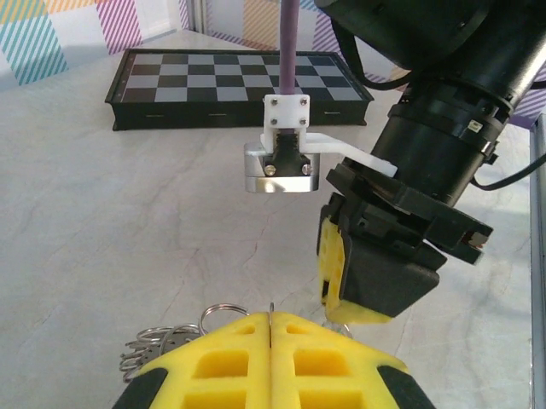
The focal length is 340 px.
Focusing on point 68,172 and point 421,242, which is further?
point 68,172

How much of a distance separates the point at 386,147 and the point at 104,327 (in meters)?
0.235

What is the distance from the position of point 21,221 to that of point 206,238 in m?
0.177

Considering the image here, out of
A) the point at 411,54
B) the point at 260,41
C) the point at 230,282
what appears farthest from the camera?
the point at 260,41

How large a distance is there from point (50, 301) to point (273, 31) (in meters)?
0.686

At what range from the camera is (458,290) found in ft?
0.974

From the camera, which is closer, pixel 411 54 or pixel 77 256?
pixel 411 54

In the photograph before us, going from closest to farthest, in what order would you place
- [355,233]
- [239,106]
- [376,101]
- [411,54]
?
[411,54], [355,233], [239,106], [376,101]

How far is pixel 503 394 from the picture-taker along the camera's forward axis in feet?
0.773

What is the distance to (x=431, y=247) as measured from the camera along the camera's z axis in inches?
7.45

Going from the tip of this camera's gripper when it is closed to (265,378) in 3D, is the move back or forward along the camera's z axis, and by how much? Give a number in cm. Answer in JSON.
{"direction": "back", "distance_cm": 3.2}

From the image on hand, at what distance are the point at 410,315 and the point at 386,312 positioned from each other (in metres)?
0.100

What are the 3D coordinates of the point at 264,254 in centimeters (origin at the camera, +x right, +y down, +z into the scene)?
(-0.4, 4.5, 31.1)

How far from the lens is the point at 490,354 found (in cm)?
25.7

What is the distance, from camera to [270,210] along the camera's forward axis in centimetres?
35.2

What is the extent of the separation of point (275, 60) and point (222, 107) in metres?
0.169

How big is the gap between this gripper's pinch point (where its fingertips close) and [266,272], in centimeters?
20.5

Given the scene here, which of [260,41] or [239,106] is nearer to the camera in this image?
[239,106]

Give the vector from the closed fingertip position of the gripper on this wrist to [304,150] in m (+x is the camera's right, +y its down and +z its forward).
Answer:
(0.017, -0.063, 0.076)

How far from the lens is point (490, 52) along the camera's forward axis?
0.515 feet

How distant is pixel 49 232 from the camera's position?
311 mm

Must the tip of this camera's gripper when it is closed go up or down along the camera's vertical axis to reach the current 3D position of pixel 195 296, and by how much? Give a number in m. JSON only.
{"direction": "down", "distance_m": 0.040}

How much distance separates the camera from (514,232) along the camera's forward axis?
35.6 centimetres

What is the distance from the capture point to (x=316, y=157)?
0.174 metres

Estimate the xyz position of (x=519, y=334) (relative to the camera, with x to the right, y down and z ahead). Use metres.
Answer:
(0.204, 0.105, 0.270)

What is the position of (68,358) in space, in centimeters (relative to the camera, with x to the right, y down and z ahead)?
(-14.0, 10.7, 23.2)

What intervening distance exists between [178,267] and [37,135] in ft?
0.946
